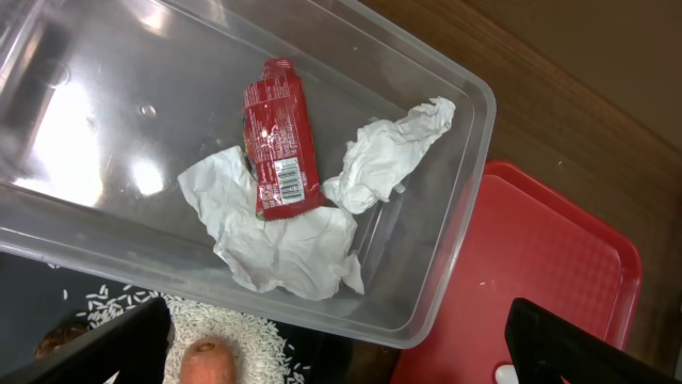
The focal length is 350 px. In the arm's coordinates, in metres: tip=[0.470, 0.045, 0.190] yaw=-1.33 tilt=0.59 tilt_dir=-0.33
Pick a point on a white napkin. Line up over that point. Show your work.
White napkin: pixel (288, 254)
Spot straight below the gripper: (263, 247)
Gap right in the picture ≈ 0.020 m
Gap up in the picture ≈ -0.006 m
Picture right, in the arm's axes = (cos(yaw), sin(yaw)) = (cos(-1.33), sin(-1.33)) = (0.238, -0.971)
Picture up, in the arm's axes = (-sin(yaw), cos(yaw)) = (0.971, 0.238)
Move = gap right · picture right + gap up · picture up = 0.020 · (0.238, -0.971) + (-0.006) · (0.971, 0.238) = (-0.001, -0.021) m
New position = tip + move = (0.470, 0.045) + (-0.001, -0.021) = (0.469, 0.024) m
Length of the move = √((-0.001)² + (-0.021)²) = 0.021 m
Already lined up (within 0.02 m)? 0.021 ≥ 0.02, so no
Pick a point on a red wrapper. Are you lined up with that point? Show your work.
Red wrapper: pixel (278, 133)
Spot straight below the gripper: (263, 247)
Gap right in the picture ≈ 0.010 m
Gap up in the picture ≈ 0.082 m
Picture right, in the arm's axes = (cos(yaw), sin(yaw)) = (cos(-1.33), sin(-1.33)) = (0.238, -0.971)
Picture up, in the arm's axes = (-sin(yaw), cos(yaw)) = (0.971, 0.238)
Move = gap right · picture right + gap up · picture up = 0.010 · (0.238, -0.971) + 0.082 · (0.971, 0.238) = (0.082, 0.010) m
New position = tip + move = (0.470, 0.045) + (0.082, 0.010) = (0.552, 0.055) m
Length of the move = √(0.082² + 0.010²) = 0.083 m
Lined up (within 0.02 m)? 0.083 ≥ 0.02, so no
